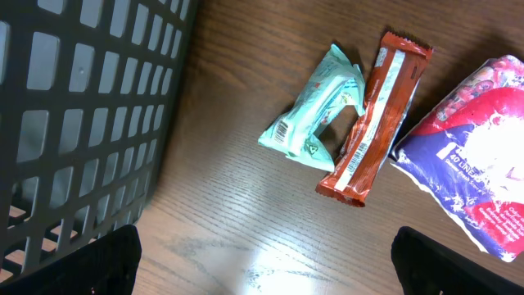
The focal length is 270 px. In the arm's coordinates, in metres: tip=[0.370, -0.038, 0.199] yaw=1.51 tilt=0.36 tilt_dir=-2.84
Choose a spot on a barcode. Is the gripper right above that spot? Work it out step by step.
Barcode: at (282, 126)
Spot straight below the gripper: (287, 156)
Error right in the picture ≈ -0.004 m
Error up in the picture ≈ 0.035 m
Picture right, in the arm's axes = (cos(yaw), sin(yaw)) = (cos(1.51), sin(1.51)) = (0.061, 0.998)
Picture up, in the arm's axes = (-sin(yaw), cos(yaw)) = (-0.998, 0.061)
Move = error right * picture right + error up * picture up = -0.004 * (0.061, 0.998) + 0.035 * (-0.998, 0.061) = (-0.035, -0.002) m
Goal = tip + move = (0.370, -0.038) + (-0.035, -0.002) = (0.335, -0.040) m
Length of the move = sqrt((-0.035)^2 + (-0.002)^2) = 0.035 m
Lined up (within 0.02 m)? 0.035 >= 0.02, so no
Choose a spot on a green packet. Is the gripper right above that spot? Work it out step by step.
Green packet: at (333, 88)
Spot straight below the gripper: (287, 156)
Error right in the picture ≈ 0.042 m
Error up in the picture ≈ 0.071 m
Picture right, in the arm's axes = (cos(yaw), sin(yaw)) = (cos(1.51), sin(1.51)) = (0.061, 0.998)
Picture up, in the arm's axes = (-sin(yaw), cos(yaw)) = (-0.998, 0.061)
Move = error right * picture right + error up * picture up = 0.042 * (0.061, 0.998) + 0.071 * (-0.998, 0.061) = (-0.068, 0.046) m
Goal = tip + move = (0.370, -0.038) + (-0.068, 0.046) = (0.302, 0.008) m
Length of the move = sqrt((-0.068)^2 + 0.046^2) = 0.082 m
Lined up (within 0.02 m)? 0.082 >= 0.02, so no
